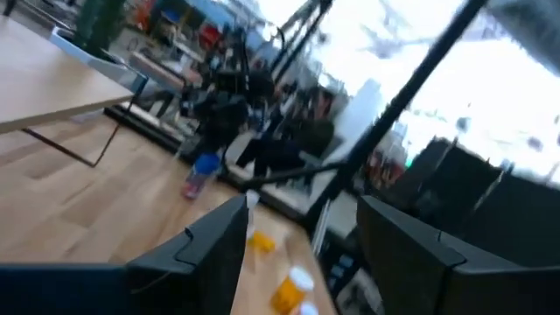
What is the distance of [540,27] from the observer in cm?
241.6

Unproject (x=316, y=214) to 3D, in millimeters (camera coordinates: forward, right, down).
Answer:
(829, 101, 160)

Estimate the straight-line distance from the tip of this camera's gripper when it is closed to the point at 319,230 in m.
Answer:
0.704

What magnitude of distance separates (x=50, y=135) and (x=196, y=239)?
55.4 cm

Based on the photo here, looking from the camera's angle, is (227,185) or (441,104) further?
(441,104)

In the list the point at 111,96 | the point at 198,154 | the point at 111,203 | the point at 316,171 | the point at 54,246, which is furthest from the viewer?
the point at 316,171

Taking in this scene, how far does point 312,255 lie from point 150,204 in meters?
0.413

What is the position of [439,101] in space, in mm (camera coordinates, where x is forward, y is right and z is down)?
(3475, 1951, -726)

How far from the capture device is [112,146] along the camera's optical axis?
572 mm

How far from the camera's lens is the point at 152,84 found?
1819mm

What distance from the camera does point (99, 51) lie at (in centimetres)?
55.5

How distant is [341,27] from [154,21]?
9.250ft

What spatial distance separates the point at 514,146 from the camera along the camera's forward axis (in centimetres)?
314.8

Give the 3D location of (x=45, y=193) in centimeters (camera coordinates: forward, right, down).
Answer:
(36.8, -31.1, 4.5)

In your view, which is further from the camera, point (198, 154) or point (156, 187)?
point (198, 154)

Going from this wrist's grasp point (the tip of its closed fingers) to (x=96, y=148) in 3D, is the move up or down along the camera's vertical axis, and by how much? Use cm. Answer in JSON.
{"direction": "up", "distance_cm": 4.1}

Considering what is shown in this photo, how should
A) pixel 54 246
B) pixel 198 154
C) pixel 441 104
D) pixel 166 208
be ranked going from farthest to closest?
1. pixel 441 104
2. pixel 198 154
3. pixel 166 208
4. pixel 54 246

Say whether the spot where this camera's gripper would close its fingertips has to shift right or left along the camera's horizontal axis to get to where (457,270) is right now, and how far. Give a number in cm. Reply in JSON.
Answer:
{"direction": "right", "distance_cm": 2.5}

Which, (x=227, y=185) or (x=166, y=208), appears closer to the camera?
(x=166, y=208)

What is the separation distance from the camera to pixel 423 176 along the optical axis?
280.7 cm

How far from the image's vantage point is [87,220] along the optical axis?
14.71 inches

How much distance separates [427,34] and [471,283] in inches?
159.48

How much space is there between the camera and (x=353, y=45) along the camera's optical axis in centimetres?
361.1

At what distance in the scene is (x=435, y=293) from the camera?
6.2 centimetres

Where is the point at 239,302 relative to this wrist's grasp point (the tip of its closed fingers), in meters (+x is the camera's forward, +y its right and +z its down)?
(0.309, -0.073, 0.192)

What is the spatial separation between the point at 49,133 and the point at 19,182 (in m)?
0.156
